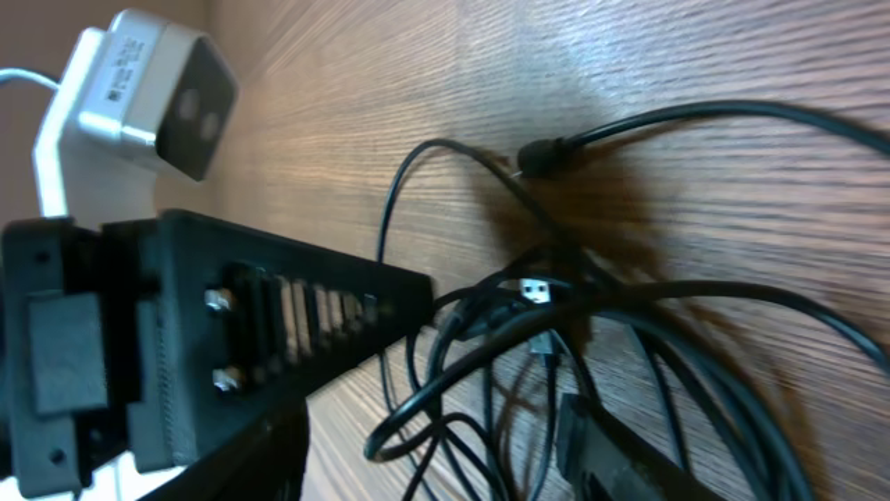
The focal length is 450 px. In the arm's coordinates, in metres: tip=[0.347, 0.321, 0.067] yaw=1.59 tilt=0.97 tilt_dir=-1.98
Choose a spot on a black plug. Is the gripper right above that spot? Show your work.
Black plug: pixel (543, 157)
Where the gripper would land: (632, 351)
Gap right in the picture ≈ -0.032 m
Gap up in the picture ≈ 0.062 m
Picture right, in the arm's axes = (cos(yaw), sin(yaw)) = (cos(1.59), sin(1.59)) = (-0.019, 1.000)
Picture up, in the arm's axes = (-sin(yaw), cos(yaw)) = (-1.000, -0.019)
Move = gap right * picture right + gap up * picture up = -0.032 * (-0.019, 1.000) + 0.062 * (-1.000, -0.019) = (-0.061, -0.033) m
Target = tip + move = (0.347, 0.321) + (-0.061, -0.033) = (0.286, 0.288) m
Distance to move = sqrt((-0.061)^2 + (-0.033)^2) = 0.069 m
Lined up (within 0.02 m)? 0.069 >= 0.02, so no
